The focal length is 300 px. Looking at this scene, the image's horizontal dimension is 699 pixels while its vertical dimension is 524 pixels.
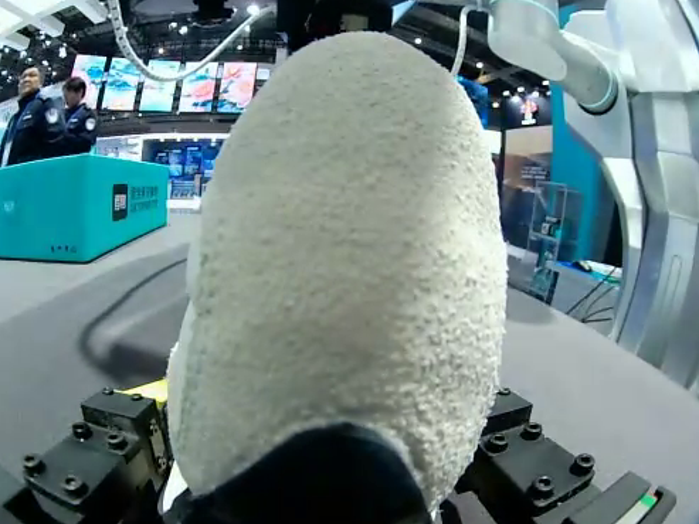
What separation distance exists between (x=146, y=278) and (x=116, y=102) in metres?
6.494

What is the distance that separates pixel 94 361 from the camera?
120 millimetres

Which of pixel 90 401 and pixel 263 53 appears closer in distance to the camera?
pixel 90 401

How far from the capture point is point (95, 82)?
3567 millimetres

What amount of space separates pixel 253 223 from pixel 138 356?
15.0cm

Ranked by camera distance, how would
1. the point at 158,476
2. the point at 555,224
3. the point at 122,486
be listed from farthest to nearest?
the point at 555,224
the point at 158,476
the point at 122,486

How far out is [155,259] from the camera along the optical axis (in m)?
0.331

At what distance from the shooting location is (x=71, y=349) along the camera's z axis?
0.398 ft

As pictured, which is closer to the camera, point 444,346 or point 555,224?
point 444,346

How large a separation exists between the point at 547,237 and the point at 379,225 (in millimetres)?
2478

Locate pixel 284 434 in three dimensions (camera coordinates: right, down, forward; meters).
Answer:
(-0.012, 0.033, 0.049)

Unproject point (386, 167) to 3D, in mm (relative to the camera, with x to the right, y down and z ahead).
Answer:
(8, -19, 59)

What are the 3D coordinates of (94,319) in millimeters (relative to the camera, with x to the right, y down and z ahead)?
(-192, 43, 163)

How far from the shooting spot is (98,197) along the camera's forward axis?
0.284m

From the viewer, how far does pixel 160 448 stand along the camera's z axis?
7.0 centimetres

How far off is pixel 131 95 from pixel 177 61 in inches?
45.17

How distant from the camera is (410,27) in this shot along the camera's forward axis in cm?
428.9

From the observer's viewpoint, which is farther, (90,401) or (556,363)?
(556,363)

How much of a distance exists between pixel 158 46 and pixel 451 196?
673.2 cm

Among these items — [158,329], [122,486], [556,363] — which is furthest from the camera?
[556,363]

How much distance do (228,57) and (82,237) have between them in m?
6.121

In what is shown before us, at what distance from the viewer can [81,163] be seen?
237 millimetres

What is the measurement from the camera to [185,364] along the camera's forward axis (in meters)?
0.055
